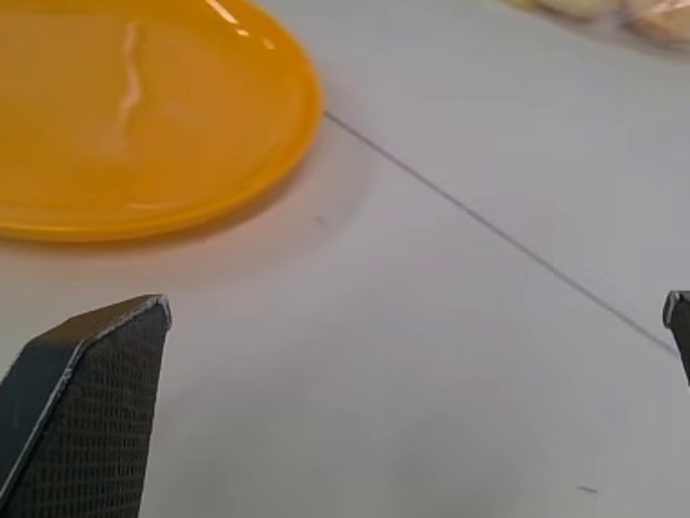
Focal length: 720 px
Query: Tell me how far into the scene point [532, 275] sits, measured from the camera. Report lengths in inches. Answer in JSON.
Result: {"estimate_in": 11.9}
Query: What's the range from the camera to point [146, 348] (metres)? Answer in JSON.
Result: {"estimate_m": 0.089}
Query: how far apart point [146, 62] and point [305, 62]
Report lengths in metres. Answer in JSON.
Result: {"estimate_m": 0.076}
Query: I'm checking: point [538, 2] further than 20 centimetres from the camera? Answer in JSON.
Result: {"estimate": true}
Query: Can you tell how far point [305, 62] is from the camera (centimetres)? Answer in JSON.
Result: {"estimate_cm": 33.0}
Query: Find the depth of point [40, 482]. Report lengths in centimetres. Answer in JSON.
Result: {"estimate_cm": 6.2}
